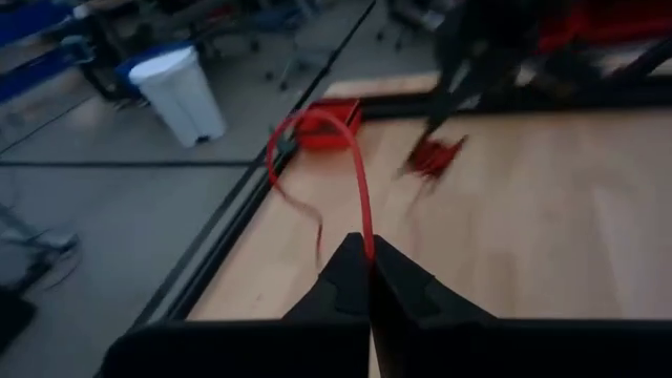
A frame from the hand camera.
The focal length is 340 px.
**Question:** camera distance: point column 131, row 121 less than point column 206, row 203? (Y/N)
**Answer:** N

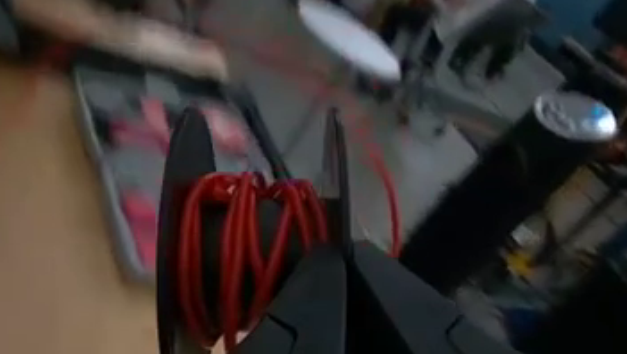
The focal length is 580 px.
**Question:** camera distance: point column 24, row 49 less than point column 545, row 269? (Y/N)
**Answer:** Y

